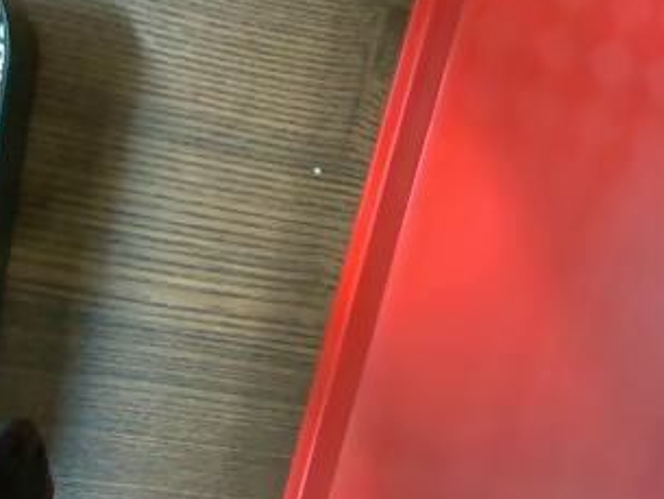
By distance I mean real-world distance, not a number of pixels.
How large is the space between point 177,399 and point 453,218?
3.70 inches

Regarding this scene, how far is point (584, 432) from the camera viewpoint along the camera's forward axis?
0.712ft

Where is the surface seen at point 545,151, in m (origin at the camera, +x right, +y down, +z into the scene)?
(0.062, -0.028, 0.199)

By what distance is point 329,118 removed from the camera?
19.5 cm

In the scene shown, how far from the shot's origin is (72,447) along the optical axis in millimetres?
209

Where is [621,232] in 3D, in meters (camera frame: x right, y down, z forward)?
(0.087, -0.005, 0.205)

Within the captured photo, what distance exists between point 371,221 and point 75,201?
0.260 ft

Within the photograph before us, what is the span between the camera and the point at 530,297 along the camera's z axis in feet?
0.679

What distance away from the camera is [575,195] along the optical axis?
0.662 ft

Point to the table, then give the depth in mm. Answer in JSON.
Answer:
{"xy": [201, 205], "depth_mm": 198}

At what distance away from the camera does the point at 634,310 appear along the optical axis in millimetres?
210

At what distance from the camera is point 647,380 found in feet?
0.706

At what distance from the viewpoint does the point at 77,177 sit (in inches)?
7.62

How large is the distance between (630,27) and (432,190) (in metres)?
0.074

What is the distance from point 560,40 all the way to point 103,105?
4.98 inches
